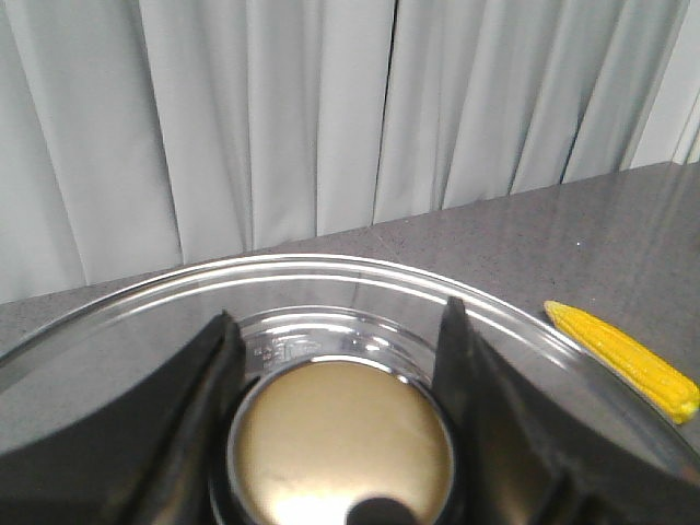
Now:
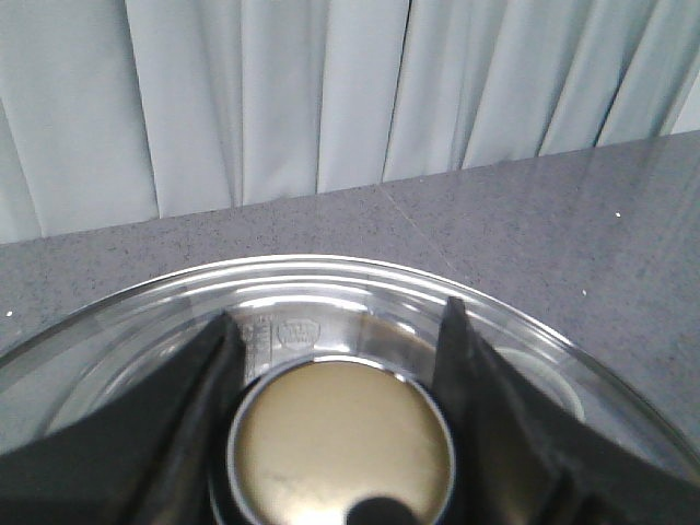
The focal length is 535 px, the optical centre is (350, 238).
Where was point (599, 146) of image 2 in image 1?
[565, 182]
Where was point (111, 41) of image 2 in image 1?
[145, 125]
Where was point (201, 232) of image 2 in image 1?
hidden
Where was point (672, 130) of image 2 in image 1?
[631, 165]
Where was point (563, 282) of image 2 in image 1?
[528, 305]
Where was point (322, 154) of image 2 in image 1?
[319, 203]
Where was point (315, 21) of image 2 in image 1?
[309, 97]
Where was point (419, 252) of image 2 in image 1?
hidden
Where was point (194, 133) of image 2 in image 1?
[211, 193]
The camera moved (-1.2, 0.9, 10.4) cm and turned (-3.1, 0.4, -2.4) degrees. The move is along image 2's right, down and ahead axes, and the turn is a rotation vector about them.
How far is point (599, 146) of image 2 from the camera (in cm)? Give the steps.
In image 1: (565, 182)
Lens distortion: small
With the camera's turn undone = (565, 182) rotated by (3.1, -0.4, 2.4) degrees = (565, 162)
Parallax in x = 565 − 599 = -34 px
Pixels from centre = 565 − 350 = 215 px
Depth = (focal length × move right − pixels from centre × move ahead) / parallax = (535 × (-1.2) − 215 × 10.4) / (-34) = (-642 − 2236) / (-34) = -2878 / (-34) = 84.6 cm
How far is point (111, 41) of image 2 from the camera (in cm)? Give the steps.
In image 1: (145, 125)
Lens distortion: small
With the camera's turn undone = (145, 125) rotated by (3.1, -0.4, 2.4) degrees = (144, 85)
Parallax in y = 85 − 41 = 44 px
Pixels from centre = 85 − 238 = -153 px
Depth = (focal length × move down − pixels from centre × move ahead) / parallax = (535 × 0.9 − (-153) × 10.4) / 44 = (481.5 − (-1591.2)) / 44 = 2072.7 / 44 = 47.1 cm
